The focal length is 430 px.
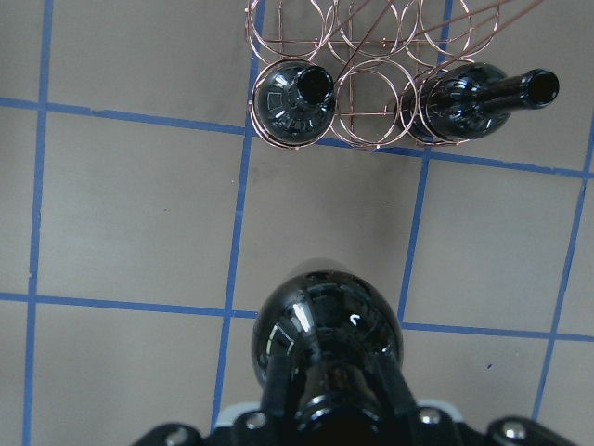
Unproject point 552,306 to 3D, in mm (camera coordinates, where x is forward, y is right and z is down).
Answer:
(631, 369, 127)

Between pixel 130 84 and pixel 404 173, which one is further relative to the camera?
pixel 404 173

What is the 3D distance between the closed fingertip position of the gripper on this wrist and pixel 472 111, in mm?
320

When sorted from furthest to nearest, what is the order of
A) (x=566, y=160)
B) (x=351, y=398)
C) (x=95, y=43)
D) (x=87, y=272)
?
(x=566, y=160)
(x=87, y=272)
(x=95, y=43)
(x=351, y=398)

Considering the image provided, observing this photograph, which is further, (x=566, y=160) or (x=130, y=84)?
(x=566, y=160)

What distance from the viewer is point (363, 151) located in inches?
22.19

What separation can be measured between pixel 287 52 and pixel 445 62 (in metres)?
0.205

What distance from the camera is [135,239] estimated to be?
54.6 centimetres

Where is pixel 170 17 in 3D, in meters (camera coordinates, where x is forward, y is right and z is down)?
(0.512, -0.158, -0.243)

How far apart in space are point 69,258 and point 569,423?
77.0 cm

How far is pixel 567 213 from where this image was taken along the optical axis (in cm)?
61.1

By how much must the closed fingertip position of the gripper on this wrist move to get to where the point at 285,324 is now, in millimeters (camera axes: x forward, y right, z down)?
(35, -19, -13)

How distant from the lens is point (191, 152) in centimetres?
53.8

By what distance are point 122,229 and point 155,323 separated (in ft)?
0.429

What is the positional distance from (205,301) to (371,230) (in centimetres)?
24.1

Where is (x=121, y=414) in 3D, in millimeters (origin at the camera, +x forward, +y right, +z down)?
(578, -245, 263)

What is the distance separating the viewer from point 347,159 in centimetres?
56.2

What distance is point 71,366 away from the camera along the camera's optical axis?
560 mm

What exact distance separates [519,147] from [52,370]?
69.2 cm

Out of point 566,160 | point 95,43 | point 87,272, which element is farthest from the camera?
point 566,160

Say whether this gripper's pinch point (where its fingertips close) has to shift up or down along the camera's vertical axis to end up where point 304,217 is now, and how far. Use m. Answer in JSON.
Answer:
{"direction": "up", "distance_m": 0.063}

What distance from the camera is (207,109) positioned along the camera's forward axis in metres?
0.532

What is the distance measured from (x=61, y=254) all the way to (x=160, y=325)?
0.500ft

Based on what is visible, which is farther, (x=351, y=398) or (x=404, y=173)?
(x=404, y=173)

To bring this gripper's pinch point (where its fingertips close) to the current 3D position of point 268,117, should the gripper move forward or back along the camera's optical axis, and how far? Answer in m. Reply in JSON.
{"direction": "forward", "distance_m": 0.220}

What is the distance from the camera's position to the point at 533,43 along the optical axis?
22.43 inches

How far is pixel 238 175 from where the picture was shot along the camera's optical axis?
1.801 ft
